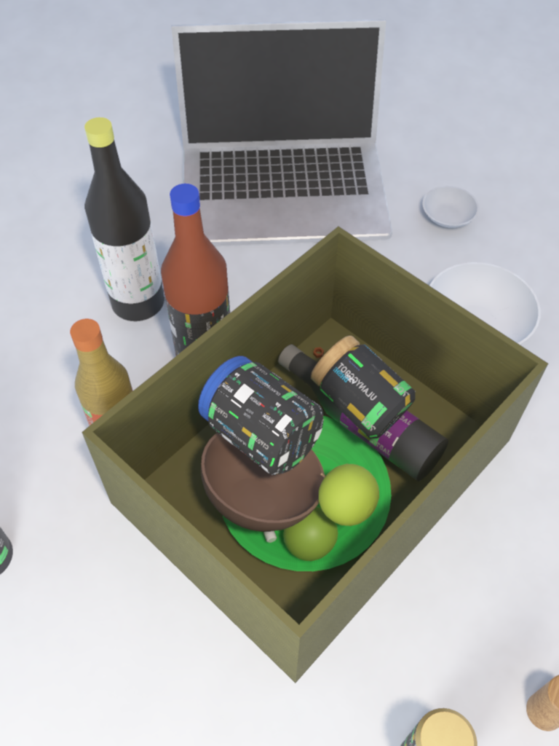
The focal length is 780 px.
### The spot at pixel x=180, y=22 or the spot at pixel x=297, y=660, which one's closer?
The spot at pixel x=297, y=660

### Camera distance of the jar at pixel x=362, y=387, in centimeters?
83.9 cm

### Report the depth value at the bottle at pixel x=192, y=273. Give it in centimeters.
86.0 cm

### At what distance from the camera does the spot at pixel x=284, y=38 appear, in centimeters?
116.1 cm

